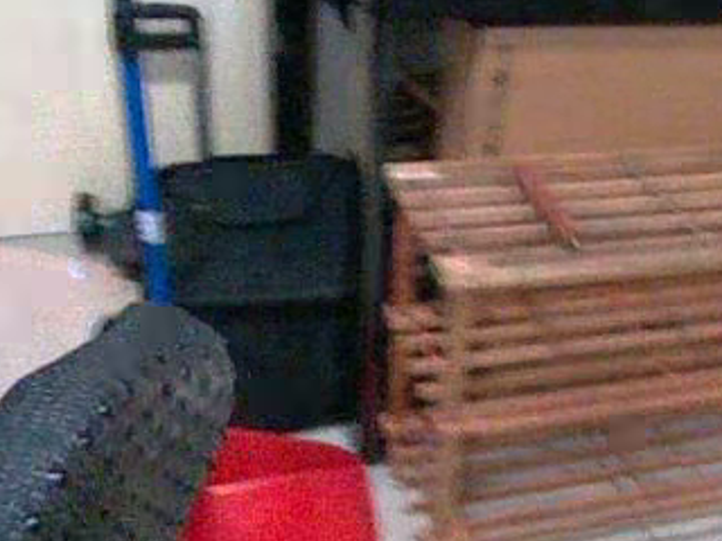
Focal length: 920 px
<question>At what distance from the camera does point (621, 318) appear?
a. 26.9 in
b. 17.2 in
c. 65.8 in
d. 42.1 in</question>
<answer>d. 42.1 in</answer>
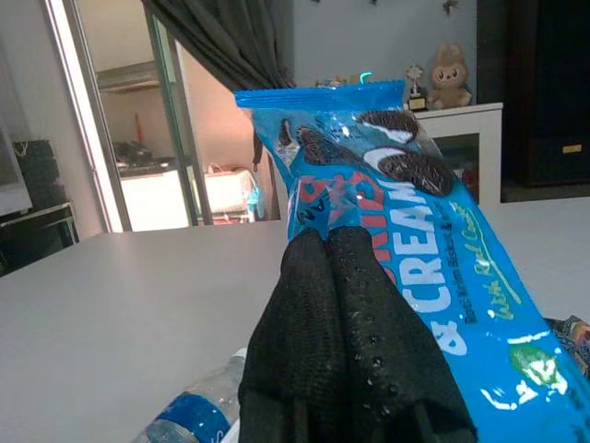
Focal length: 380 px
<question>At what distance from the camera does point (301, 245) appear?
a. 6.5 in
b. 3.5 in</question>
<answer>b. 3.5 in</answer>
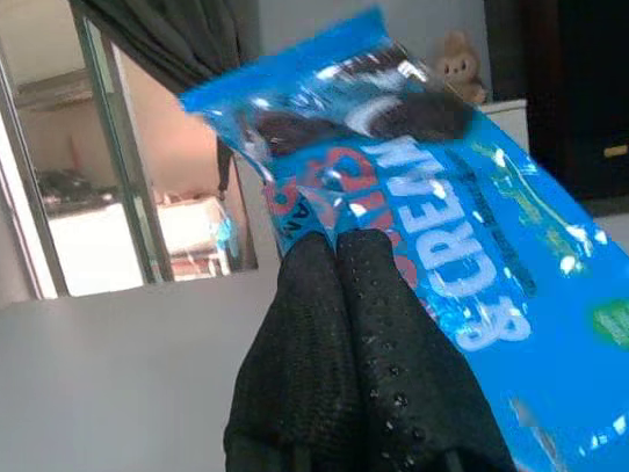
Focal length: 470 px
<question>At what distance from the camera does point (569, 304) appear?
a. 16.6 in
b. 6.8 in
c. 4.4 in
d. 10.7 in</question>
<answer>c. 4.4 in</answer>
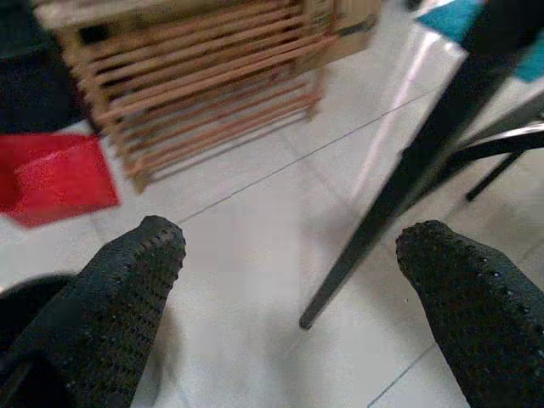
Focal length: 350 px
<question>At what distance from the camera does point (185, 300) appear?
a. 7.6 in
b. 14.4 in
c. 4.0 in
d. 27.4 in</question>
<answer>d. 27.4 in</answer>
